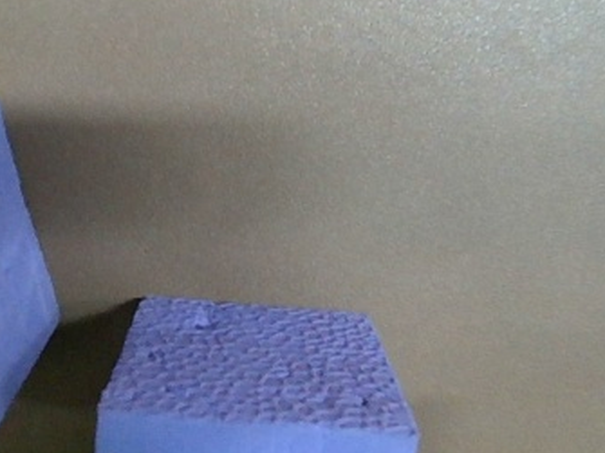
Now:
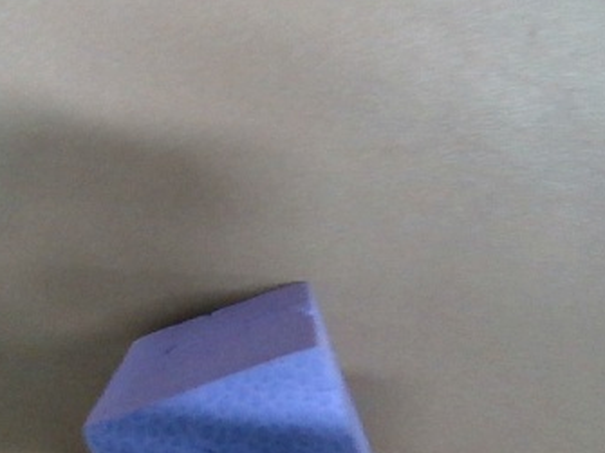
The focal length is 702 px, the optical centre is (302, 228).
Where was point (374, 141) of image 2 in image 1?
out of view
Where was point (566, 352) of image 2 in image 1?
[332, 87]
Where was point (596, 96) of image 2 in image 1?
out of view
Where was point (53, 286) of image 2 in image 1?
out of view
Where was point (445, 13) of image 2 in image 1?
out of view
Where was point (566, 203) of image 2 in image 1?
out of view
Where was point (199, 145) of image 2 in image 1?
out of view
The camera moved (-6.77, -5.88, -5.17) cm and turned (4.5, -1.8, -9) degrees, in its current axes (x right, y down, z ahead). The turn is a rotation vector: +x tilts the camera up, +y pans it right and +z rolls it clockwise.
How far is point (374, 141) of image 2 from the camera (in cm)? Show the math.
Same point in image 1: out of view, so can't triangulate
Depth by eye ≈ 21.3 cm
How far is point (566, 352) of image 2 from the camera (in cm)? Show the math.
Same point in image 1: (332, 87)
Lens distortion: small
With the camera's turn undone = (332, 87) rotated by (-4.5, 1.8, 9) degrees = (371, 151)
Parallax in y = 151 - 352 = -201 px
Pixels from centre = 151 - 228 = -77 px
Depth = (focal length × move down - pixels from centre × move ahead) / parallax = (702 × (-5.88) - (-77) × (-5.17)) / (-201) = (-4127.76 - 398.09) / (-201) = -4525.85 / (-201) = 22.5 cm
